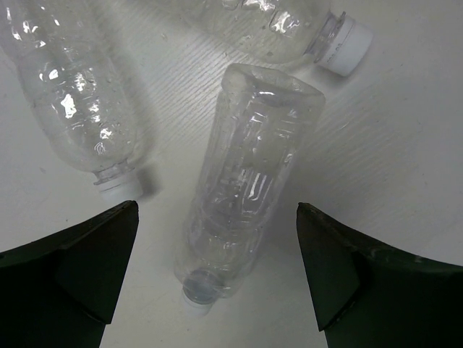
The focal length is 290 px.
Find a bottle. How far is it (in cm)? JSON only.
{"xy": [268, 112], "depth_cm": 22.1}
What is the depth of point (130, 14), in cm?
22.2
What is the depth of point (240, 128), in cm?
23.0
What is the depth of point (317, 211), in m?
0.127
